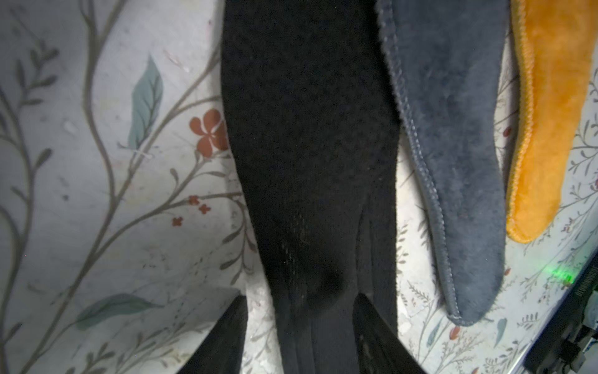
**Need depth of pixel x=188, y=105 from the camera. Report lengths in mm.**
75

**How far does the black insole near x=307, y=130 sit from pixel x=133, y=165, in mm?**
64

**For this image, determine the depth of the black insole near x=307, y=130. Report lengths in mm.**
84

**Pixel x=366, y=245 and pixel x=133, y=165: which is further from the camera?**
pixel x=366, y=245

